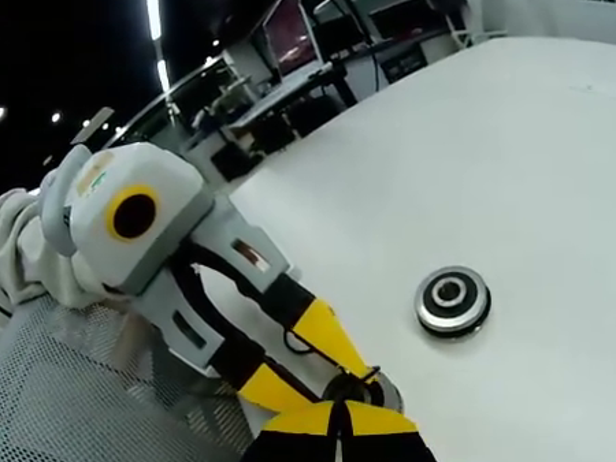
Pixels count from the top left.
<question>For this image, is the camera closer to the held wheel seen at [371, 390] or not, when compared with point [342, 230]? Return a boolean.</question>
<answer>True</answer>
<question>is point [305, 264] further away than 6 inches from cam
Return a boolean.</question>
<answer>True</answer>
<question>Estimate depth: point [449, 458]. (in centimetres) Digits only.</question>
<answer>9.0</answer>
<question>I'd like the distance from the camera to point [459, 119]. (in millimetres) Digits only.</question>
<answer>330</answer>
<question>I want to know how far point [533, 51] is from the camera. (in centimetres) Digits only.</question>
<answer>46.5</answer>
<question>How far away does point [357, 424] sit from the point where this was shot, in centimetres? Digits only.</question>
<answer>7.7</answer>
